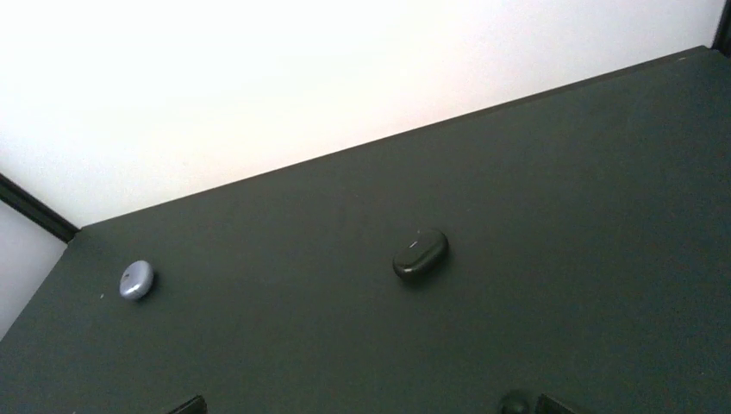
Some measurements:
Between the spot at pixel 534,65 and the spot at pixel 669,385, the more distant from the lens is the spot at pixel 534,65.
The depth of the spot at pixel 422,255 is 39.1 centimeters.
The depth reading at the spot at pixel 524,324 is 32.9 centimeters.
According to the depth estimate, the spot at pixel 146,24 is 49.0 centimeters from the camera.
